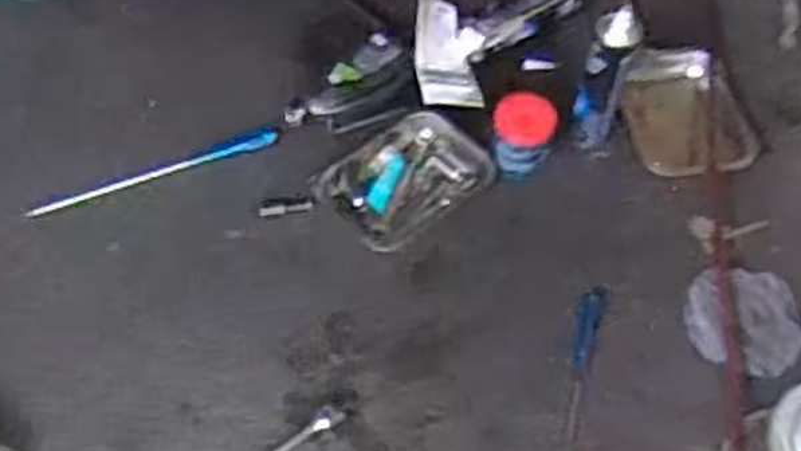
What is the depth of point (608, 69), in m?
1.482
